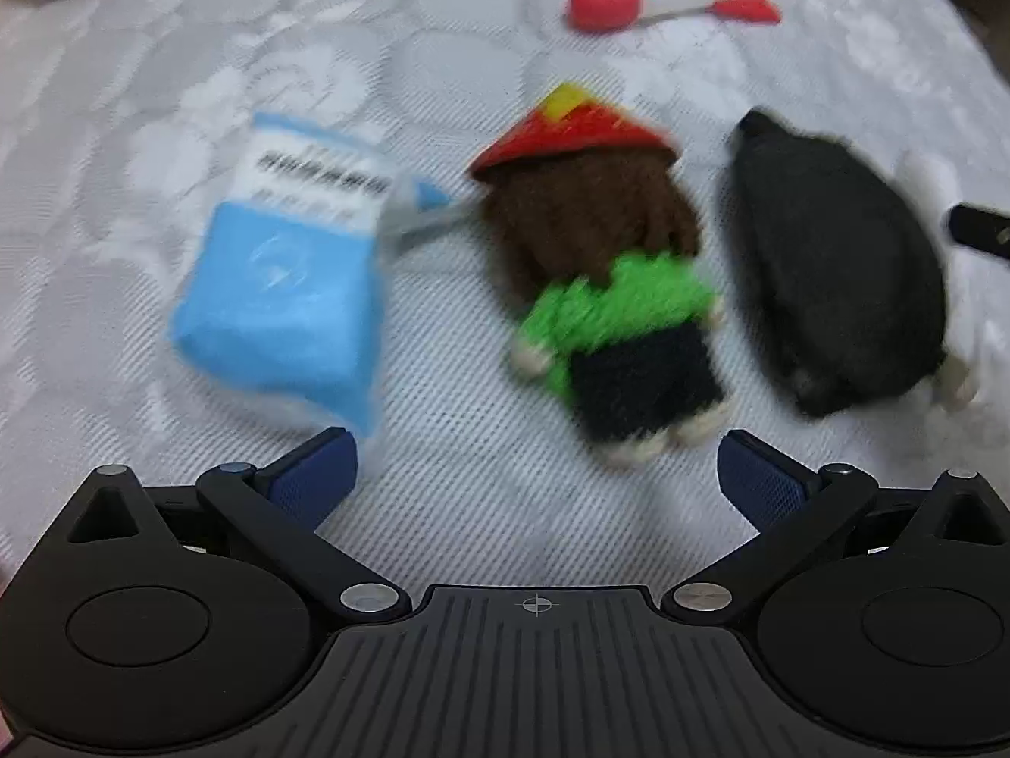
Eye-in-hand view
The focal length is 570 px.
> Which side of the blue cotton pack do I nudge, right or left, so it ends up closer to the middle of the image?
left
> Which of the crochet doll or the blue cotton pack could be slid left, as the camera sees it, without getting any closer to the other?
the blue cotton pack
